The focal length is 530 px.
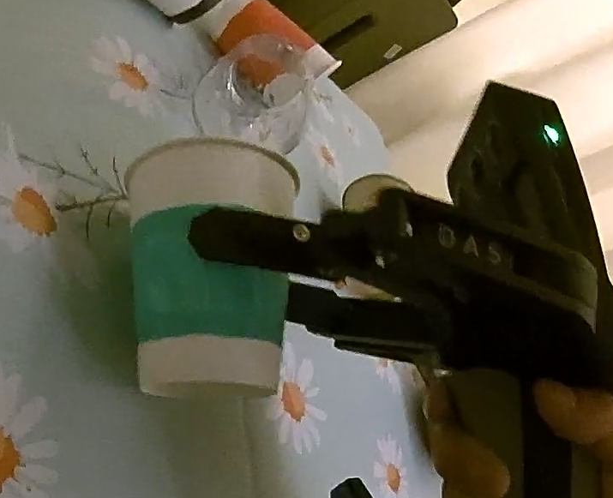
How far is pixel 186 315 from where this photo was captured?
0.574ft

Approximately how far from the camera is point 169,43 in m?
0.348

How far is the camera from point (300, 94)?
36.8cm

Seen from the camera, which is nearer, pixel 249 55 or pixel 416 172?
pixel 249 55

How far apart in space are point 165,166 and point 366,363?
0.253 meters

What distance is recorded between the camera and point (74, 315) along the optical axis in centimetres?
18.5

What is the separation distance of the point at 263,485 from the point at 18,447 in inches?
5.20

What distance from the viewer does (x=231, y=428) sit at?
0.776 feet

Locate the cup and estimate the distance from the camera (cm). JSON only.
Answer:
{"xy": [211, 267], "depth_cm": 17.9}

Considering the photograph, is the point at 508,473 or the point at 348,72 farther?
the point at 348,72

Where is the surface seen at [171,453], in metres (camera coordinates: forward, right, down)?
(0.198, -0.053, 0.083)

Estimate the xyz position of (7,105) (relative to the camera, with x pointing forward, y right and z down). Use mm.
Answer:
(200, -124, -69)

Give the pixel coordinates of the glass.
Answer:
(254, 96)

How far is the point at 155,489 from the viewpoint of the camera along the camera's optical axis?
0.599 feet

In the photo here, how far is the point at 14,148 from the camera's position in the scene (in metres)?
0.194

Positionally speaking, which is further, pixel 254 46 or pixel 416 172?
pixel 416 172

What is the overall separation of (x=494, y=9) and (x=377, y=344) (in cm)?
126.2

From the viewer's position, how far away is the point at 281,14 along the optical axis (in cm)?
39.5

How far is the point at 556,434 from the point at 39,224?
0.685 feet
